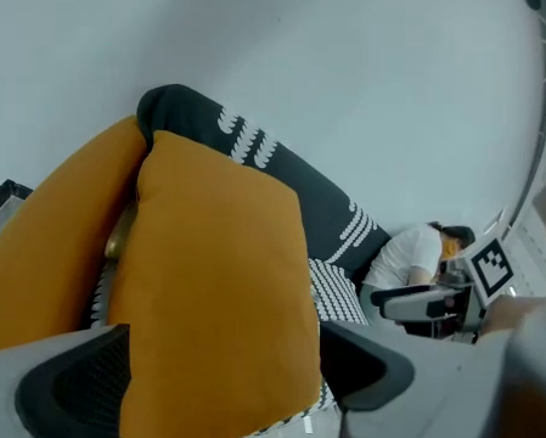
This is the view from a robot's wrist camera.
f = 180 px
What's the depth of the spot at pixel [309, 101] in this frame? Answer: 502 millimetres
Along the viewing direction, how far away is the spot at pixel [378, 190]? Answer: 812 millimetres
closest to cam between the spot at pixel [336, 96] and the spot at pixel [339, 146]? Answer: The spot at pixel [336, 96]
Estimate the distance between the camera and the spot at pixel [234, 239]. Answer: 263 millimetres
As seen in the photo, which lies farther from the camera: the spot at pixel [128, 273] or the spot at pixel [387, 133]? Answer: The spot at pixel [387, 133]
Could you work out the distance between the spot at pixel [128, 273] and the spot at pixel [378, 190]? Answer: 934 millimetres
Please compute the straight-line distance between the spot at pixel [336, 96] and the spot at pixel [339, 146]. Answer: 166 millimetres
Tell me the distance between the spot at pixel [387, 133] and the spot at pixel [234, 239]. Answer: 709 millimetres
